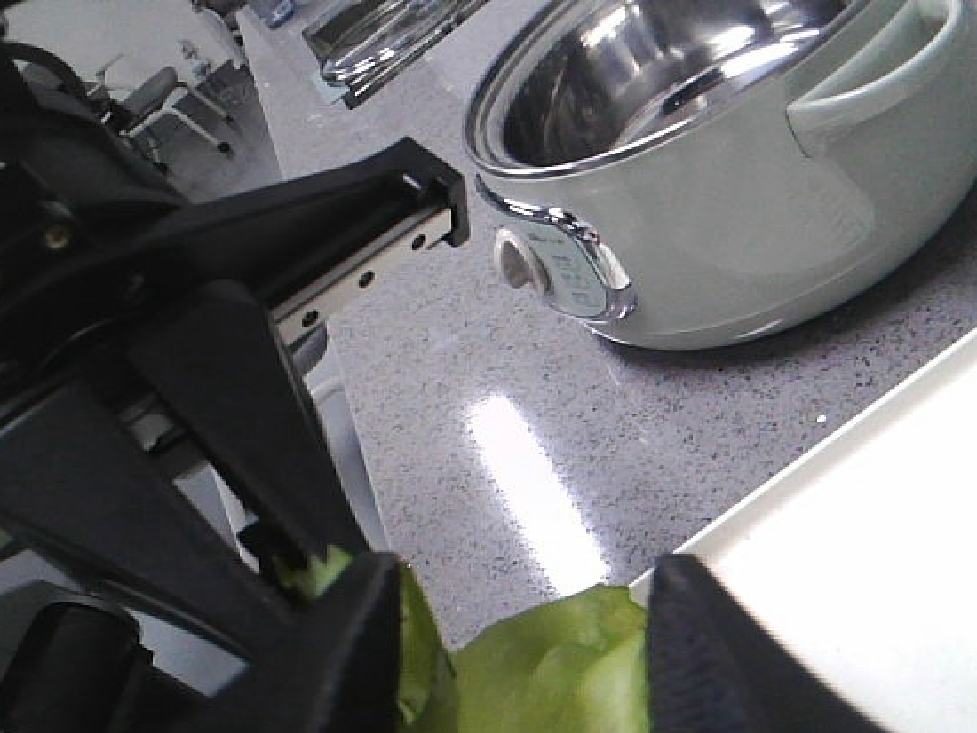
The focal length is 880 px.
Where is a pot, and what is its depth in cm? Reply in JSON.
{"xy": [704, 169], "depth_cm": 35.6}
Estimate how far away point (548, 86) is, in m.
0.50
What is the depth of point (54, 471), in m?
0.14
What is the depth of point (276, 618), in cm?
13.2
